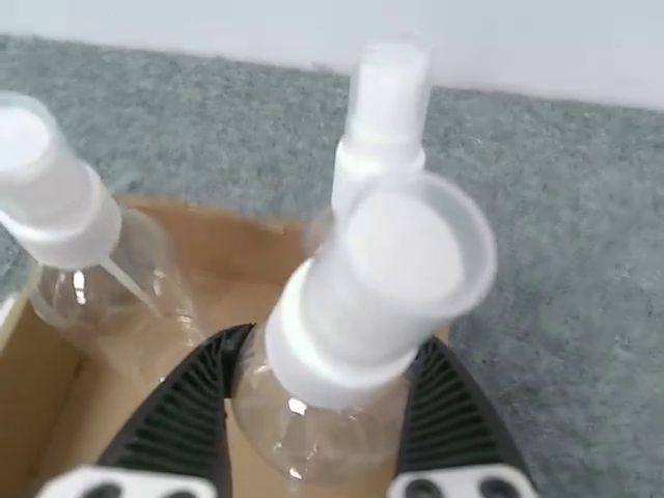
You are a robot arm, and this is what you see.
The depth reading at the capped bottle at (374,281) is 2.4 inches.
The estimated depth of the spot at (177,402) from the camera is 3.7 inches.
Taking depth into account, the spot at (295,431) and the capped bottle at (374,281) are 2.3 inches apart.
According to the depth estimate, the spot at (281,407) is 4.1 inches from the camera.
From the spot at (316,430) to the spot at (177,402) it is 1.2 inches.
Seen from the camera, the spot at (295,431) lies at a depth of 4.1 inches.
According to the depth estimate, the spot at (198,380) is 3.9 inches from the camera.
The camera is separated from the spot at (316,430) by 4.1 inches.
